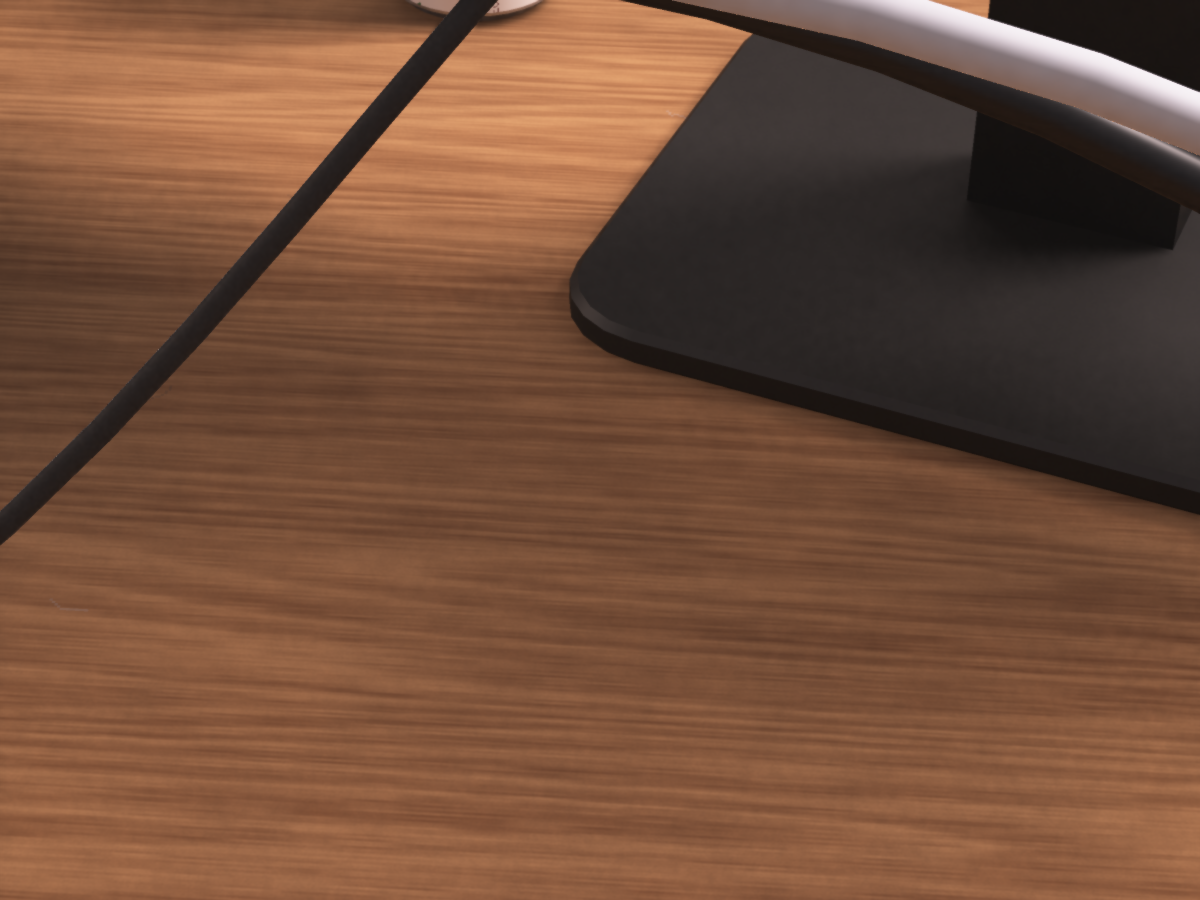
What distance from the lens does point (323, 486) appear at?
68.6 cm

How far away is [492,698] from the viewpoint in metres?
0.631

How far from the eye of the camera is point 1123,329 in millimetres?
724

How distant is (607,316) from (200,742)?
16.5 centimetres

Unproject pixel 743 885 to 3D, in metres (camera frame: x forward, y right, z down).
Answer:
(0.590, 0.029, 0.087)

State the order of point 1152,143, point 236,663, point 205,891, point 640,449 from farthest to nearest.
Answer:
point 640,449 > point 236,663 > point 205,891 > point 1152,143

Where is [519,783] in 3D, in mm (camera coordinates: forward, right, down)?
(612, -17, 69)

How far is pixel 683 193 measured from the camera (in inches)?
30.19

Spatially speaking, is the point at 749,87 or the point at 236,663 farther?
the point at 749,87

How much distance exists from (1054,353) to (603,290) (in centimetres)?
11.2

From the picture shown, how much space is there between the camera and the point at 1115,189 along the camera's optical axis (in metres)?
0.747

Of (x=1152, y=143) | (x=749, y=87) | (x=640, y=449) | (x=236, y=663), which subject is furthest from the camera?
(x=749, y=87)

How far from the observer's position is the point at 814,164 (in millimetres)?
779

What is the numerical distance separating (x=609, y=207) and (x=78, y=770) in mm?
239

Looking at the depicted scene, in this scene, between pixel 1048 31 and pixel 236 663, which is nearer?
pixel 236 663

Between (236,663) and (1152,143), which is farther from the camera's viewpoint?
(236,663)

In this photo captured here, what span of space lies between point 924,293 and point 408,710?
18.7cm

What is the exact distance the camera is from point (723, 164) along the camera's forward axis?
2.553ft

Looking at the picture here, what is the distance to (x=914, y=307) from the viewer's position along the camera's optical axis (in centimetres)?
72.9

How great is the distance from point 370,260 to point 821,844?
0.753 feet

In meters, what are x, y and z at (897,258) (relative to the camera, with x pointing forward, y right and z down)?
(0.746, 0.075, -0.049)

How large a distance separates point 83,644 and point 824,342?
196mm

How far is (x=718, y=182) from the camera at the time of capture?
77.1cm
